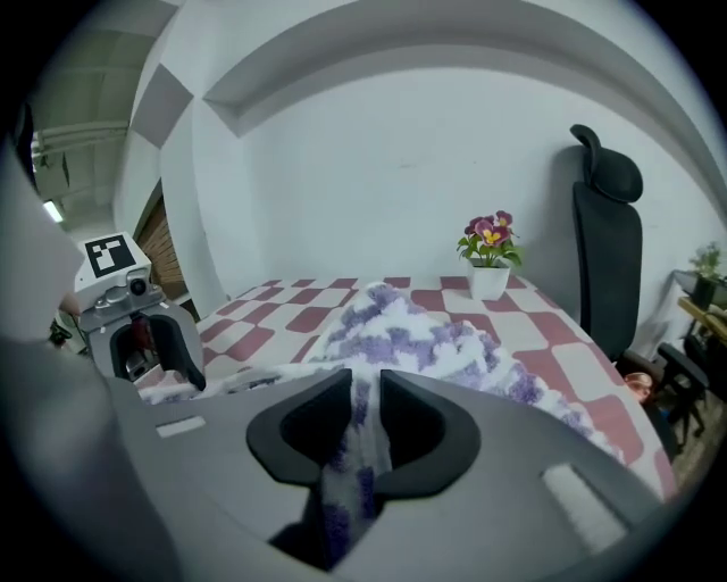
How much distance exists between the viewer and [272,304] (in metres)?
0.39

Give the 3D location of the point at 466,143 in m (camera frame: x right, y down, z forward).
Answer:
(0.246, -0.354, 0.315)

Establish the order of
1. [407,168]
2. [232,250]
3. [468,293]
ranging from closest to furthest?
1. [468,293]
2. [407,168]
3. [232,250]

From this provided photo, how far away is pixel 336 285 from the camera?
444 millimetres

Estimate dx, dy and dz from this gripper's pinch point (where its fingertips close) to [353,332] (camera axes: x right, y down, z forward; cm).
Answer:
(-0.5, -1.0, 5.1)

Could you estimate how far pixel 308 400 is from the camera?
2.59 inches

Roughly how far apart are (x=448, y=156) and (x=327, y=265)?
0.46 meters

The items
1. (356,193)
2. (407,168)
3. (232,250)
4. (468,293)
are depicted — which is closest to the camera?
(468,293)

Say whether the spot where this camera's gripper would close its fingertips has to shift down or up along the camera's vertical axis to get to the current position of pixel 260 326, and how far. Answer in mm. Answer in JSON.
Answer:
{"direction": "down", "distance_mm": 25}

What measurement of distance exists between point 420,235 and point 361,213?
0.17m

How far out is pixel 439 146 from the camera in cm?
33.7

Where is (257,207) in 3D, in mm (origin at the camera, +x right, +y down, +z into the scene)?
(-401, -291, 533)

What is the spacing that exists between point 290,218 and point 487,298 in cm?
58.9

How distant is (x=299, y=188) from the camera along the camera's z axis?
1.540 ft

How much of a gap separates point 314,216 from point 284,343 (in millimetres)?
396

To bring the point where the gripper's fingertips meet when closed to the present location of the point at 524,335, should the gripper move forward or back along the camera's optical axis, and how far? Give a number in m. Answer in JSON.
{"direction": "forward", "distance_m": 0.083}

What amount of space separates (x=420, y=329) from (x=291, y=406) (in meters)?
0.12

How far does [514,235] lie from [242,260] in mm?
873

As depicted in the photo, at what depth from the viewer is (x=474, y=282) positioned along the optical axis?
0.28 meters

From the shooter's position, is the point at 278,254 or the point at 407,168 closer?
the point at 407,168

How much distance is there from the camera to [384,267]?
0.50 m

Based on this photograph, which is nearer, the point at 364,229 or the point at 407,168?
the point at 407,168

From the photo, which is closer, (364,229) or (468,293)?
(468,293)

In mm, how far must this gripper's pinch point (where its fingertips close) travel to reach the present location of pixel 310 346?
158

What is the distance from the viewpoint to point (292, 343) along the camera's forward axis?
9.73 inches

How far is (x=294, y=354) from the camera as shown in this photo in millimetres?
226

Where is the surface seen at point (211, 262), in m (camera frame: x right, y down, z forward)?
(-0.505, -0.081, 0.444)
